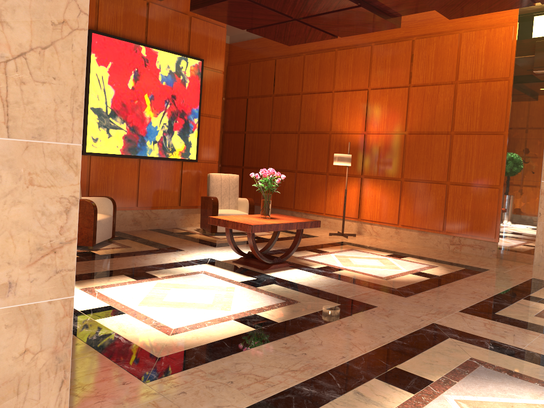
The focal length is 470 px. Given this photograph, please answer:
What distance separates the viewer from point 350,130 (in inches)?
347

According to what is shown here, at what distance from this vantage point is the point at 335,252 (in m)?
6.66

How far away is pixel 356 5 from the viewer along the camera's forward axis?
6.04 m

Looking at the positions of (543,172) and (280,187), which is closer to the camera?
(543,172)

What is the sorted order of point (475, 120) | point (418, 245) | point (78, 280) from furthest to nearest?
1. point (418, 245)
2. point (475, 120)
3. point (78, 280)

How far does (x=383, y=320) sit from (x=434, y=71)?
527 centimetres

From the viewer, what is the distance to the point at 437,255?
698 centimetres

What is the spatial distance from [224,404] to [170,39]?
6.41 m

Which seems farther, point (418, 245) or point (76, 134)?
point (418, 245)

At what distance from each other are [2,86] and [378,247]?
6.42m

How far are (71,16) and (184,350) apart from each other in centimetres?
200

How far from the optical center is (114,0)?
680cm

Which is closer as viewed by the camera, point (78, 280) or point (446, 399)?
point (446, 399)

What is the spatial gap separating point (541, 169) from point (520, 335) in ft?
12.7

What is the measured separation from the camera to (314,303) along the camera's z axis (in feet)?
13.4

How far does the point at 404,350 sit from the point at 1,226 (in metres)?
2.52

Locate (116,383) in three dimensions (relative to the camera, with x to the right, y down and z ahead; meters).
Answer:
(-0.79, 1.01, 2.40)

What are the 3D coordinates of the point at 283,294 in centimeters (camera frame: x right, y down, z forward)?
(11, 99, 430)

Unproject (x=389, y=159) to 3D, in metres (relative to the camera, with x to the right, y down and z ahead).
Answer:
(2.06, -0.46, 8.26)

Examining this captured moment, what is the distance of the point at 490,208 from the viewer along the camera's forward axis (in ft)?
23.3

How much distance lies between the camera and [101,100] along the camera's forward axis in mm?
6712

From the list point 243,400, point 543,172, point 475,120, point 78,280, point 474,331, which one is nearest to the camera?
point 243,400

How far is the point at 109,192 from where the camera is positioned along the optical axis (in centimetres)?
698
